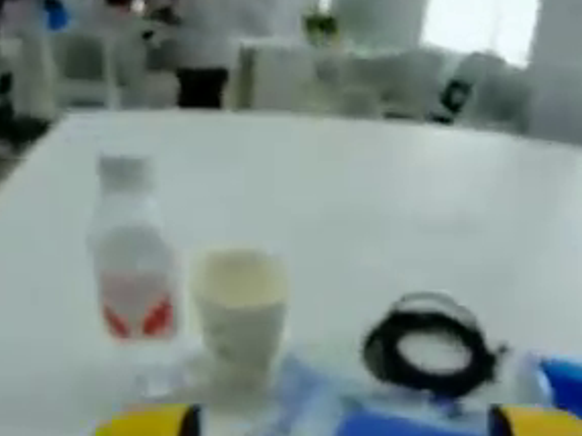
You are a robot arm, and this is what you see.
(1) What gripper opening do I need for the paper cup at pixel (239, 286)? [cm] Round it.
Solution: 6 cm.
